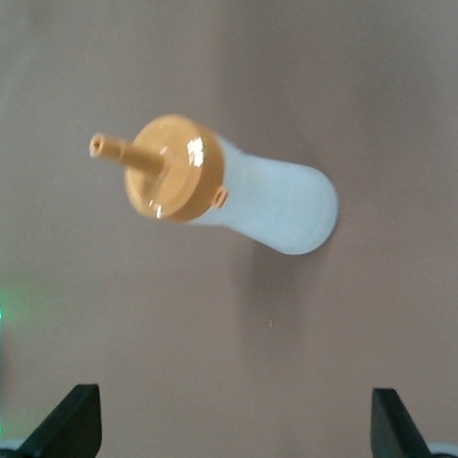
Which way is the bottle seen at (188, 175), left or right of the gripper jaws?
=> left
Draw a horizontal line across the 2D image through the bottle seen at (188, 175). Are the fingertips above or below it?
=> In the 2D image, the fingertips are below the bottle seen at (188, 175).
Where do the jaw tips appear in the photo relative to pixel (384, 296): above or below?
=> In the photo, the jaw tips are below pixel (384, 296).
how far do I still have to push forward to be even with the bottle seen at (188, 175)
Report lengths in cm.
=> The bottle seen at (188, 175): 6.4 centimeters.
